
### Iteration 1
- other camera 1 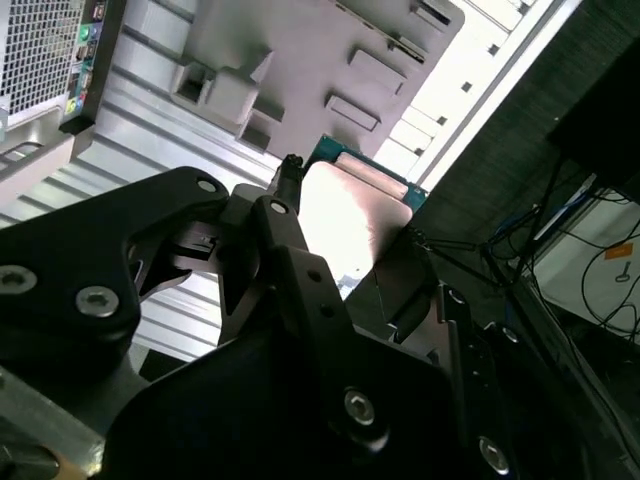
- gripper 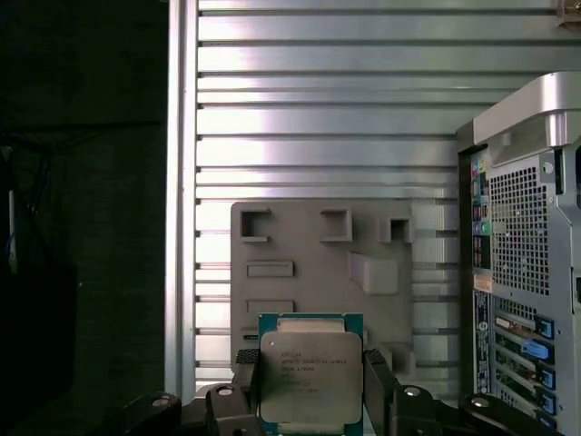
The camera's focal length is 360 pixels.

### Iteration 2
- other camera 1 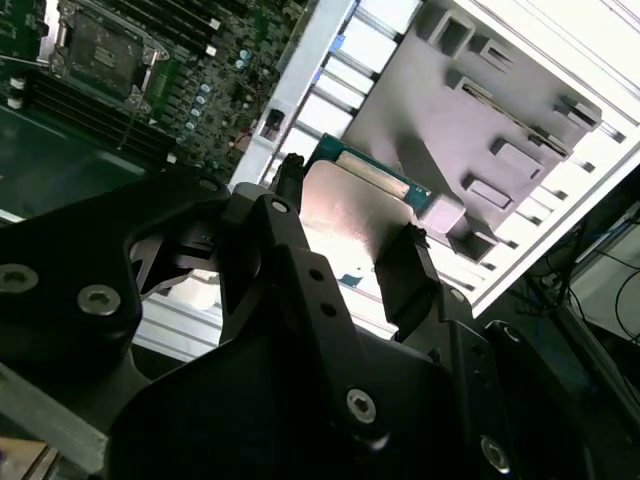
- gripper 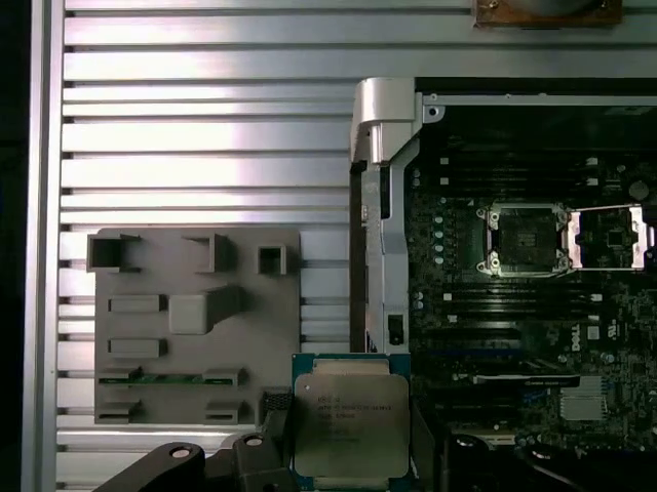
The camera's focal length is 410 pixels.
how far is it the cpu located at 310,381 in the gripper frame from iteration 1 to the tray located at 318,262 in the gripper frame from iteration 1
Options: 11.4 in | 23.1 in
11.4 in
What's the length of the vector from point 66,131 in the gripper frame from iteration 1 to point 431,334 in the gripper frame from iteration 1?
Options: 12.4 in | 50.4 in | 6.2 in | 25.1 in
50.4 in
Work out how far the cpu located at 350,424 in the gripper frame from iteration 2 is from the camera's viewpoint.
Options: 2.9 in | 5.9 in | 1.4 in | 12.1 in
5.9 in
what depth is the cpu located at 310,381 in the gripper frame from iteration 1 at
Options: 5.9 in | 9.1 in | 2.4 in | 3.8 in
5.9 in
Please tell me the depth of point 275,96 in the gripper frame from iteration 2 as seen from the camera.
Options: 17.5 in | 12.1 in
17.5 in
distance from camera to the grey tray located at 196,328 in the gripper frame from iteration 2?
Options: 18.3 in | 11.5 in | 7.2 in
11.5 in
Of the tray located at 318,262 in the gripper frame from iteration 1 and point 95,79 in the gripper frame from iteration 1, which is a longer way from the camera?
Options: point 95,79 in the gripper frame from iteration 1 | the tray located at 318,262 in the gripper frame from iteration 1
point 95,79 in the gripper frame from iteration 1
